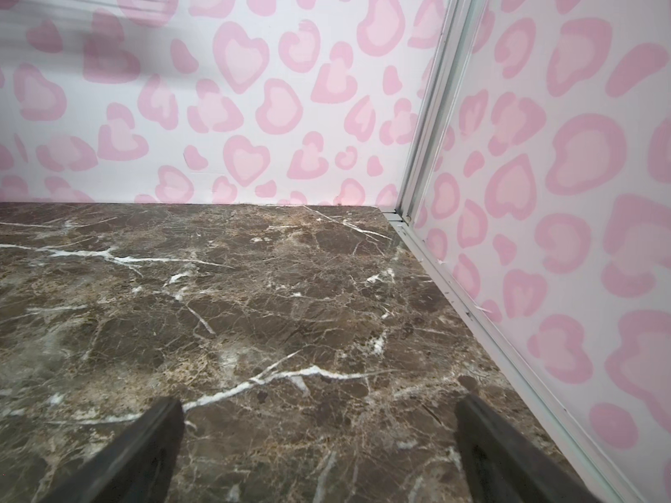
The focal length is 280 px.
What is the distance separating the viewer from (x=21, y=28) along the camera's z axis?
0.306 m

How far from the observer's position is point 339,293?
12.27 inches

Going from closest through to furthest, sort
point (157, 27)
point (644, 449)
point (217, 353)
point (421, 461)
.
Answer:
point (421, 461), point (217, 353), point (644, 449), point (157, 27)

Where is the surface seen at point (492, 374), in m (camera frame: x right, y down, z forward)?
(0.136, 0.101, 0.258)

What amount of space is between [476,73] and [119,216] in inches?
20.73

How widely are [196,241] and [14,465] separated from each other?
235 mm

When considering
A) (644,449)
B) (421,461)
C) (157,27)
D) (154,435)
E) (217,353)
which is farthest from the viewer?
(157,27)

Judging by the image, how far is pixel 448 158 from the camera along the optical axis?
1.520 ft

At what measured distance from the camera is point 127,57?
13.58 inches

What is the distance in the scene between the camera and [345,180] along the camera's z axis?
1.670ft

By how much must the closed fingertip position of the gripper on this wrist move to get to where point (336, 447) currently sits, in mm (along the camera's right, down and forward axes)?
(7, 72, 94)

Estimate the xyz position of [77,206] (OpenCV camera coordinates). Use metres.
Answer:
(-0.363, -0.060, 0.369)

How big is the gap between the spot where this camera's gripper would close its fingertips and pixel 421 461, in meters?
0.140

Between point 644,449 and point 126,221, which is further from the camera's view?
point 126,221

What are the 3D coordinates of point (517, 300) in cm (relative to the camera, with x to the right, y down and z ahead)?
(21.7, 5.5, 35.8)

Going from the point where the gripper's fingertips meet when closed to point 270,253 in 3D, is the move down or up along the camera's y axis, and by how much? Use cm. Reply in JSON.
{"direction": "up", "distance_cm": 4.9}

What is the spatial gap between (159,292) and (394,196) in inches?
16.71

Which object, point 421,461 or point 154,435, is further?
point 421,461

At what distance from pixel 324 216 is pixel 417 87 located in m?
0.241

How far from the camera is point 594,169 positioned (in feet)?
0.932

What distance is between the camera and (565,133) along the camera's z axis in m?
0.307

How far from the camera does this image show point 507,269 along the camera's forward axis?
0.371 m

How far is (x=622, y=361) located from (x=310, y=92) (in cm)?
45.4

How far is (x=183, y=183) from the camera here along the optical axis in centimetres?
43.9

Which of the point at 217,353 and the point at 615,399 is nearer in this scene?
the point at 217,353

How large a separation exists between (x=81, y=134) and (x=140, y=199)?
0.351ft

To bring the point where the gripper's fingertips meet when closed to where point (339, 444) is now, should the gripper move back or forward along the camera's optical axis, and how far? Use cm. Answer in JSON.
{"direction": "forward", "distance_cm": 9.6}
